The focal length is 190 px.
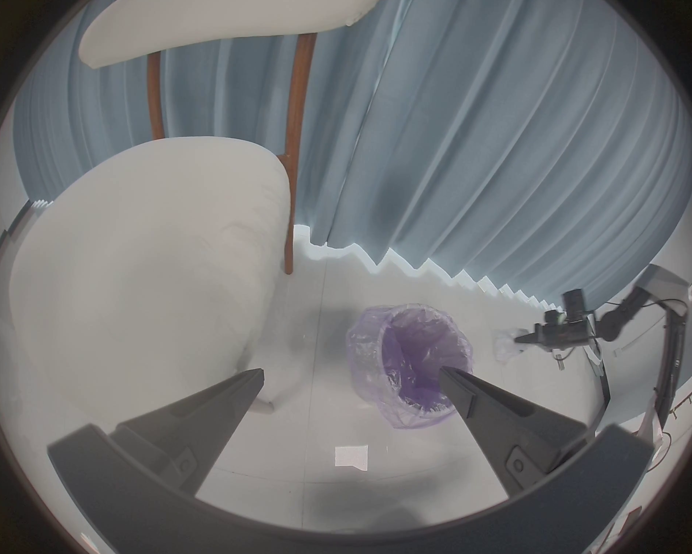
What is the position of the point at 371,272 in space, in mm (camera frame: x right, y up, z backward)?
(103, 18, -750)

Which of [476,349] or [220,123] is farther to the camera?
[476,349]

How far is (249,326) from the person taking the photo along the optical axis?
103 mm

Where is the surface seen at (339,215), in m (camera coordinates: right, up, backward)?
(-0.020, 0.200, -0.607)

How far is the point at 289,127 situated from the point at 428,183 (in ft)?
1.627

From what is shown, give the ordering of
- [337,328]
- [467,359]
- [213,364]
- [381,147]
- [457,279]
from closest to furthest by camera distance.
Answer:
1. [213,364]
2. [467,359]
3. [381,147]
4. [337,328]
5. [457,279]

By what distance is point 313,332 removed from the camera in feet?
1.800

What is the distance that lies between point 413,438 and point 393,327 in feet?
1.203

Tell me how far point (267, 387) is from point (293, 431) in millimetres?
128

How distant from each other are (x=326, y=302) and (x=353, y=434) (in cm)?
39.8

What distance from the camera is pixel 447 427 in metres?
0.456

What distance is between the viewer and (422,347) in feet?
1.419

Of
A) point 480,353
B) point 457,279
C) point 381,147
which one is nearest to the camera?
point 381,147

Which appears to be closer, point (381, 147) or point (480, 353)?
point (381, 147)

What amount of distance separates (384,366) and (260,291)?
26.5 cm

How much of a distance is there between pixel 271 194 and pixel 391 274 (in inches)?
26.13

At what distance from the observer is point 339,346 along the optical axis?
1.792ft

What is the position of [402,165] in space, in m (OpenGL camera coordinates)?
(0.168, 0.333, -0.506)

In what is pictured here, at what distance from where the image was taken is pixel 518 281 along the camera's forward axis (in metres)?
0.900

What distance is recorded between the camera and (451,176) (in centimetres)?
51.7

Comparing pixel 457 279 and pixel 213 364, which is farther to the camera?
pixel 457 279

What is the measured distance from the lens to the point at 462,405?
6.5cm

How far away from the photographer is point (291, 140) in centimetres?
29.0
